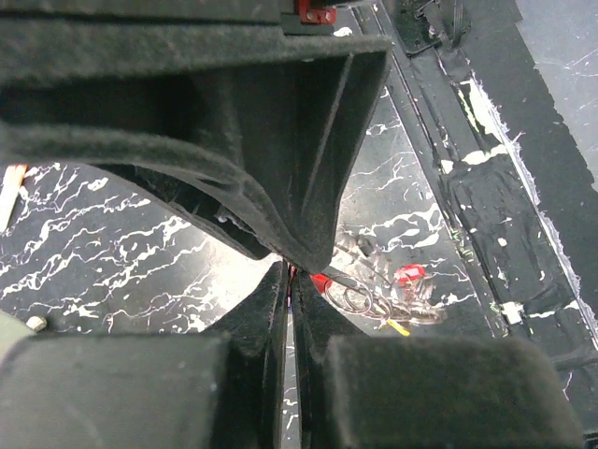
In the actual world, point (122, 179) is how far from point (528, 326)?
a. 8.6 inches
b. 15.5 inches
b
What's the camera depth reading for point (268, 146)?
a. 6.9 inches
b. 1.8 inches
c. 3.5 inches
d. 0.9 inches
c
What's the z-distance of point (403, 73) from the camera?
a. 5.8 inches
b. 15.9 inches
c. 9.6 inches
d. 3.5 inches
b
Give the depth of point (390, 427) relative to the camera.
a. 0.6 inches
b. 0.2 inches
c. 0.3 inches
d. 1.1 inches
d
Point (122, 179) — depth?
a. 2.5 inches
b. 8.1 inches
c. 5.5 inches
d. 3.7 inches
d
